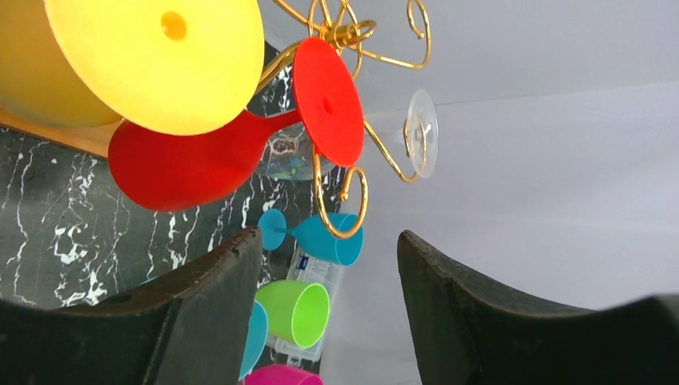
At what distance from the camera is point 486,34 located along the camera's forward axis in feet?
1.757

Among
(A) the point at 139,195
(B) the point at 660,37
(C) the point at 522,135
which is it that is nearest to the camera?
(A) the point at 139,195

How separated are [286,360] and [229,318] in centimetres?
63.9

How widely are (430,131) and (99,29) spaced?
9.19 inches

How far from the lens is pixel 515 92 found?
0.676 m

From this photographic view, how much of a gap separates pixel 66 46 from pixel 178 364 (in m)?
0.092

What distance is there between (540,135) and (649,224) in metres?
0.223

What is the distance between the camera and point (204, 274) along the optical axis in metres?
0.092

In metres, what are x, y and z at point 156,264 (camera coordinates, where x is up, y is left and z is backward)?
(-0.090, 0.233, -0.453)

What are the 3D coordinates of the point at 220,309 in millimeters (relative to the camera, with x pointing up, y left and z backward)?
(-32, 32, -97)

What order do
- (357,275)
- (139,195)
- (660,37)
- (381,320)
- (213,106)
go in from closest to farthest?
(213,106) < (139,195) < (660,37) < (381,320) < (357,275)

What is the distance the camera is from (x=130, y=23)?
10.9 cm

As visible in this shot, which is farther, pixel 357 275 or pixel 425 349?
pixel 357 275

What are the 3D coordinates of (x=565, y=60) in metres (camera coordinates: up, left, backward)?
(0.223, -0.383, -0.564)

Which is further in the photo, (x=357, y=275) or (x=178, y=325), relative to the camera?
(x=357, y=275)

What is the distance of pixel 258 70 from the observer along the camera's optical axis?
14.7 centimetres

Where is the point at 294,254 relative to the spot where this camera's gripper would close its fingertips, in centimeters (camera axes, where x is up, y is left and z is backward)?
(-9.8, 7.4, -53.3)

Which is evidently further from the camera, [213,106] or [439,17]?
[439,17]

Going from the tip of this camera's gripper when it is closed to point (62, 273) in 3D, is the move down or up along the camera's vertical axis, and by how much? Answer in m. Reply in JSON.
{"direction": "down", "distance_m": 0.065}

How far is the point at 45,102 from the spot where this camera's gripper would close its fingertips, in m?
0.160

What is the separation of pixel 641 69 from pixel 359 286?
64.7cm

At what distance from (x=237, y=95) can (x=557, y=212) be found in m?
0.648

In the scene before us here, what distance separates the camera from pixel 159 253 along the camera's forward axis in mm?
457

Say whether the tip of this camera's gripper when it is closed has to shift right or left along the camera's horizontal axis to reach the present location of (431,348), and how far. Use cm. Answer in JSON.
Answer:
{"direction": "right", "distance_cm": 3.0}

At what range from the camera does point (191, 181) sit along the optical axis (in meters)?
0.232

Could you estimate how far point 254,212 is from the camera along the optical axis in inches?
23.40

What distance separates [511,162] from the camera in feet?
2.202
